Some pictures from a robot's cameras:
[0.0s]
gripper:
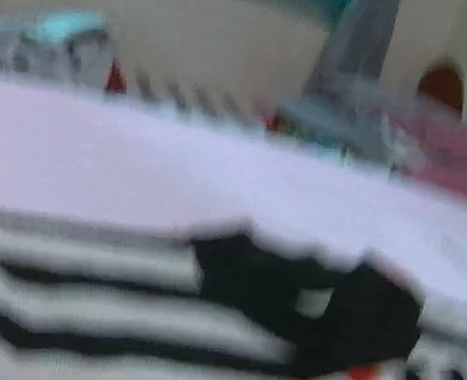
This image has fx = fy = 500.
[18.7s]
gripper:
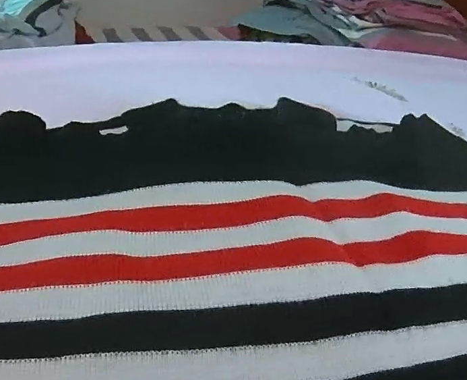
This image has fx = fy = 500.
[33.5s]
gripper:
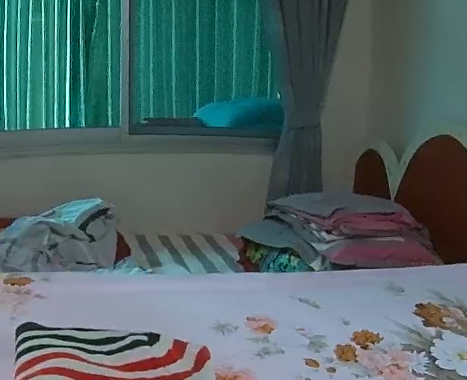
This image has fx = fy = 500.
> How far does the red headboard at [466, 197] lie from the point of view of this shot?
Roughly 1.755 m.
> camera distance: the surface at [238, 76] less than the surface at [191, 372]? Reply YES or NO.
NO
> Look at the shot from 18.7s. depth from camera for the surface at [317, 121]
It's 0.375 m away.
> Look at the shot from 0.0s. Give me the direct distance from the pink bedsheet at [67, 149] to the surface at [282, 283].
About 0.168 m apart.
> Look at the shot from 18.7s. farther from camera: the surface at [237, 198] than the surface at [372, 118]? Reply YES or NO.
NO
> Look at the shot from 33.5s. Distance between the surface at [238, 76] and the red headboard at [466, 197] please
Roughly 1.387 m.
